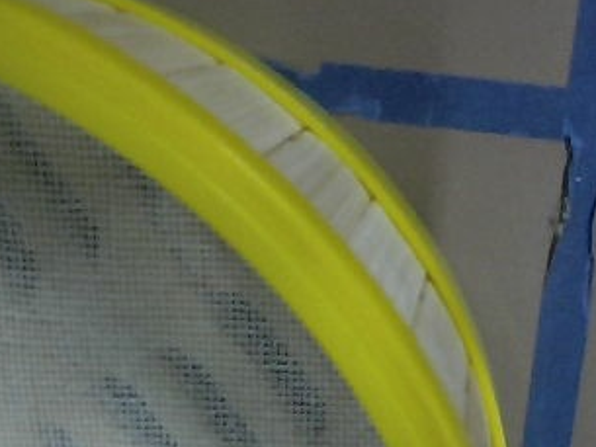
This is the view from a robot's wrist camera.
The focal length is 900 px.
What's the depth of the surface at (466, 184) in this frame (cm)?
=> 16.9 cm
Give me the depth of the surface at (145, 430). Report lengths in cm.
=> 16.8 cm
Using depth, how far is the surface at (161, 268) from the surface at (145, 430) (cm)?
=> 3.2 cm
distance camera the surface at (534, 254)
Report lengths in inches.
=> 6.7 in
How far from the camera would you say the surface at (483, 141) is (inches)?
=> 6.6 in
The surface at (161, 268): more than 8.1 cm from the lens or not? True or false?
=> True
